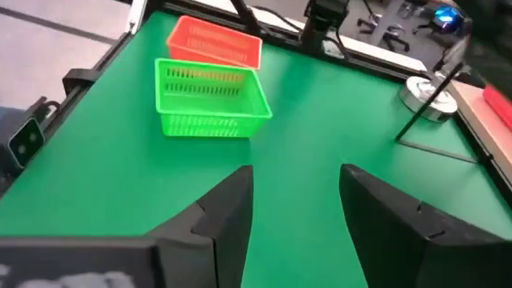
In the pointing direction, the distance still to close between the jaws and the green basket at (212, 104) is 0.359 m.
Laterally, the green basket lies away from the gripper tips by 0.099 m to the left.
